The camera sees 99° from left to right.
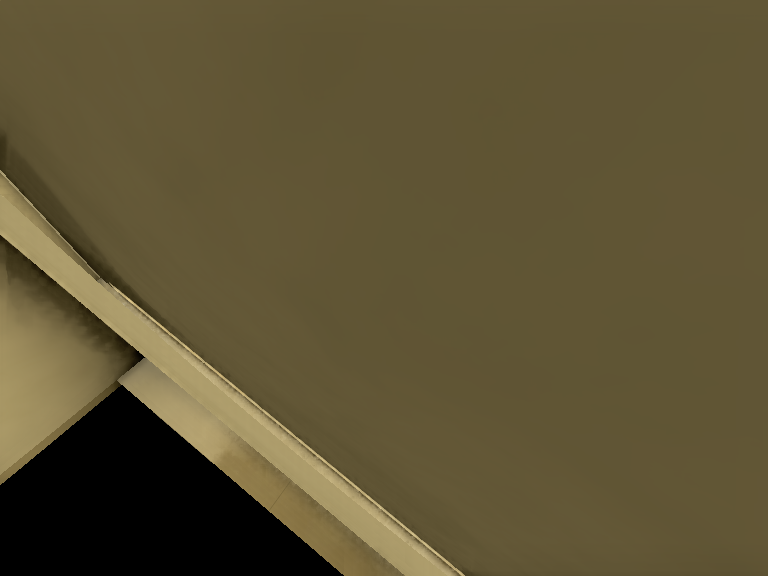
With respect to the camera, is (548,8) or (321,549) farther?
(321,549)

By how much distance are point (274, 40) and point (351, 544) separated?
1.274 metres

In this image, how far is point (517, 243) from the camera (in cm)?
12.0

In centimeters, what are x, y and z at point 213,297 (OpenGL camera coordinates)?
(-22.7, -1.3, -43.5)

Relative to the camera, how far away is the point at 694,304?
9.9cm

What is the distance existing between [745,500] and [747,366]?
8.8 centimetres

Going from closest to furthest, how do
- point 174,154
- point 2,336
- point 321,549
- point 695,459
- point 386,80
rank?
1. point 386,80
2. point 695,459
3. point 174,154
4. point 2,336
5. point 321,549

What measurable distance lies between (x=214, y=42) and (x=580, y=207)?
0.514ft

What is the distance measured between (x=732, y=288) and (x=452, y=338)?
0.114 metres

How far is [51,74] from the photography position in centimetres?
25.1

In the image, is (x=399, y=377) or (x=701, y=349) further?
(x=399, y=377)

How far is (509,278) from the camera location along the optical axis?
13.3cm

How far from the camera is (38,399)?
0.842 metres

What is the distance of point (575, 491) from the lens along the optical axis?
22.4 cm

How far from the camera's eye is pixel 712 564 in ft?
0.621

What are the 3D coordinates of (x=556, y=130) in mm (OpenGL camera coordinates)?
(47, 43, -89)

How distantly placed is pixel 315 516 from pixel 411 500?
57.9 centimetres

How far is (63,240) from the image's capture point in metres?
1.007

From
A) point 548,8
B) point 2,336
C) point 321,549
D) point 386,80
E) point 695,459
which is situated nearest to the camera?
point 548,8

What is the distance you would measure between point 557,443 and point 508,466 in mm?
81

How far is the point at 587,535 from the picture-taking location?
10.38 inches

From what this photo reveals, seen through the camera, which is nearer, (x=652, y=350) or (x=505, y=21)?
(x=505, y=21)

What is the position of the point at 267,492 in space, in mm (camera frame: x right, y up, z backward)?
(-367, -645, -1033)
